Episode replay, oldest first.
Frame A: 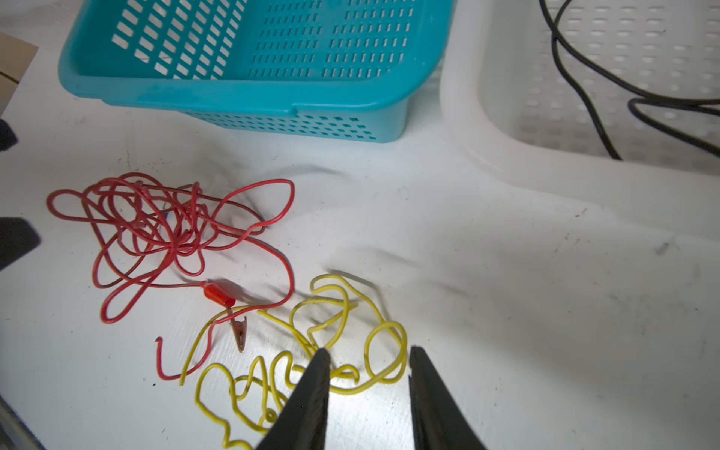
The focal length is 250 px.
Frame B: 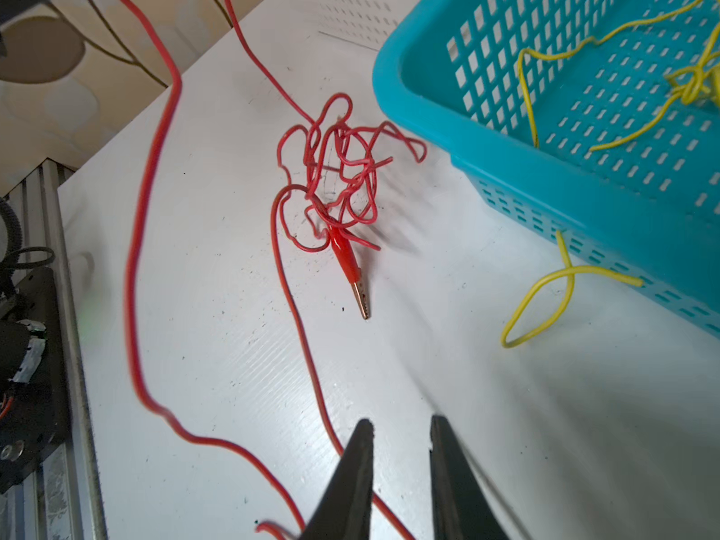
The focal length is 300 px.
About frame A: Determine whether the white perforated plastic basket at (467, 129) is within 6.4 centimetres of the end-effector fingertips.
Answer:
nope
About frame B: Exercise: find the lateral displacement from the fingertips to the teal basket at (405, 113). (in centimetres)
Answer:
right by 0.4 centimetres
